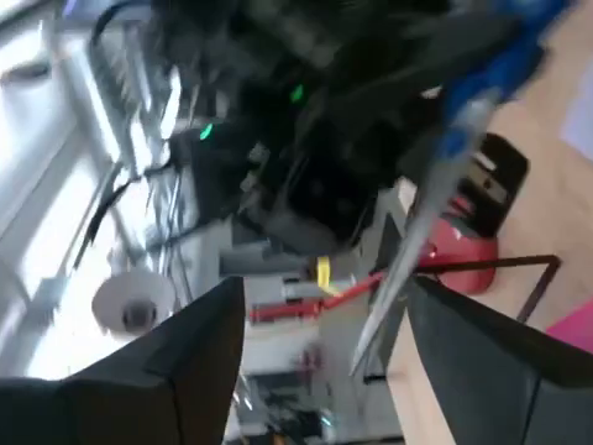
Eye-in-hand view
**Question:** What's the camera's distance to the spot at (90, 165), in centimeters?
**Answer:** About 324.5 cm

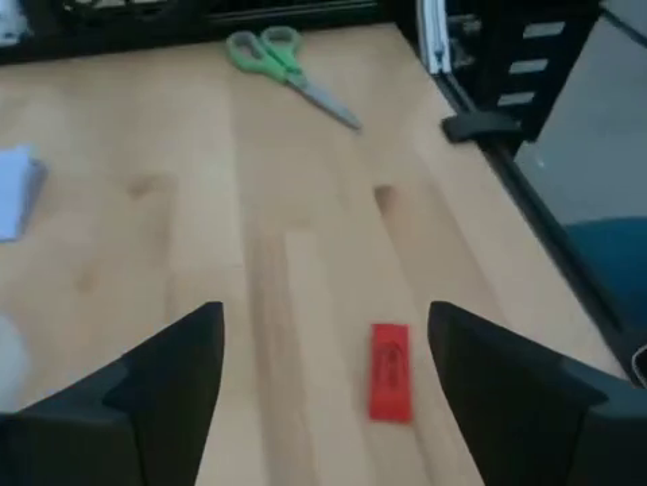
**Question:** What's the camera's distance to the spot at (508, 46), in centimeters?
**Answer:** About 51.5 cm

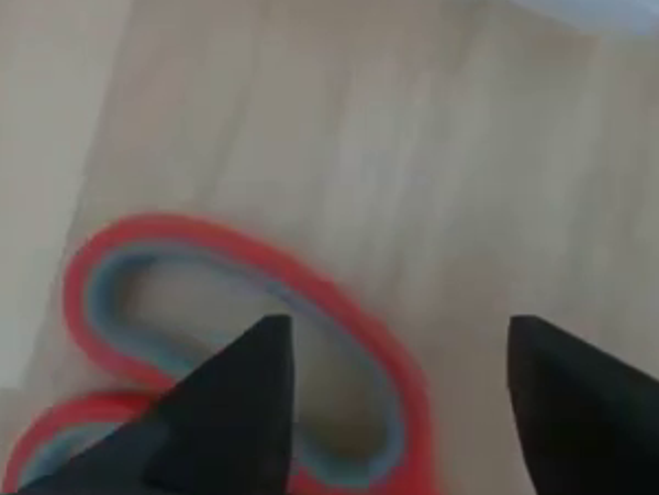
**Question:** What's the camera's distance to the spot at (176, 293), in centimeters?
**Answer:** About 13.1 cm

